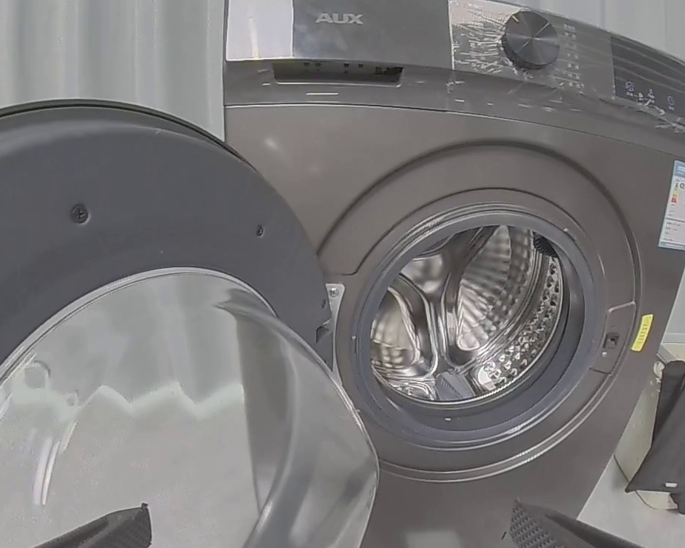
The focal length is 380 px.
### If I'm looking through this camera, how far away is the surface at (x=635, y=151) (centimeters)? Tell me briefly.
The depth is 37.7 cm.

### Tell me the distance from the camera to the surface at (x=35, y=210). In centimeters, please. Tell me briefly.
Roughly 12.2 cm from the viewpoint.

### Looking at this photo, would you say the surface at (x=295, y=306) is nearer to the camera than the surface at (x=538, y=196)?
yes

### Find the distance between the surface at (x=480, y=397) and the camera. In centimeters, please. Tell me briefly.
I'd say 55.8 cm.

